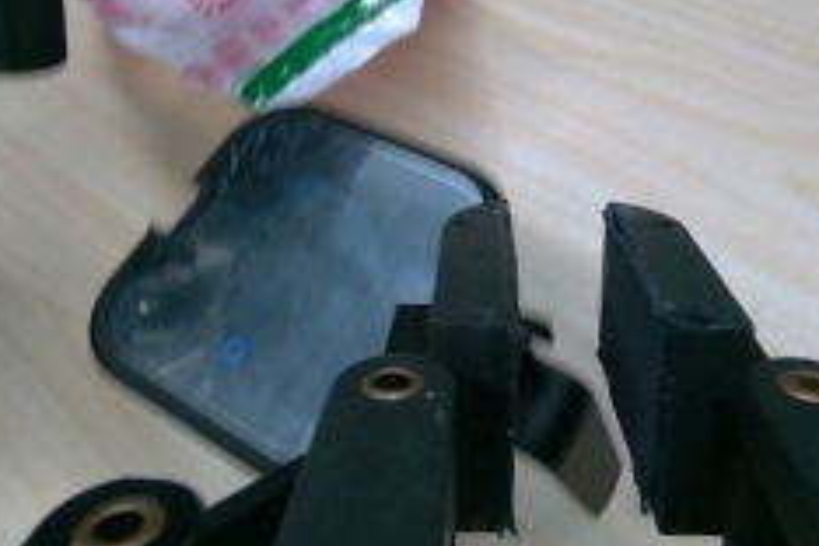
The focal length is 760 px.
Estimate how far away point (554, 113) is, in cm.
27.3
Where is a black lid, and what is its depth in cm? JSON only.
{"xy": [278, 288], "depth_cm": 15.1}
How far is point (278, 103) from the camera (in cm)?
21.9
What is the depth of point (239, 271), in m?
0.153
